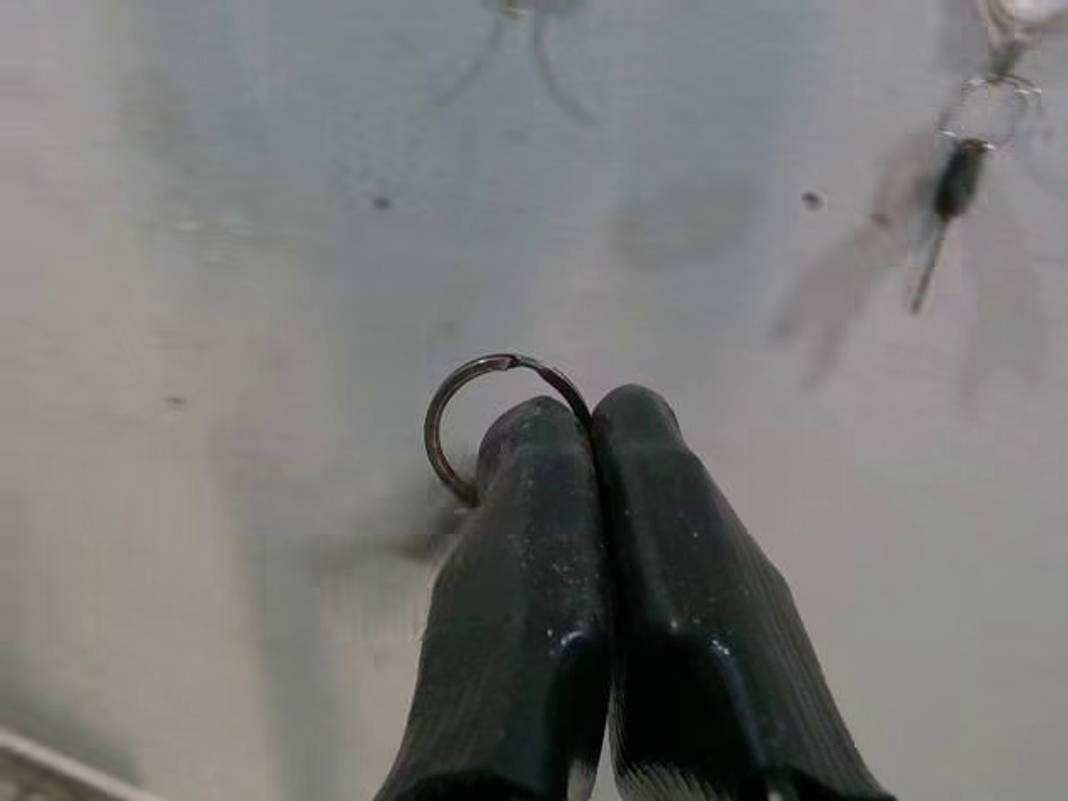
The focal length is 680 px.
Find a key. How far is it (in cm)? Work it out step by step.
Position in the image: (955, 196)
Edge pixels: (916, 312), (973, 139)
Apparent span = sqrt((973 - 916)^2 + (312 - 139)^2) = 182 px
Real span: about 7.7 cm
Depth = focal length * real span / apparent span = 680 * 7.7 / 182 = 28.8 cm
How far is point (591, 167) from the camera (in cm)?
34.1
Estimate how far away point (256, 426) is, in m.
0.489
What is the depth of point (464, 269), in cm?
38.7
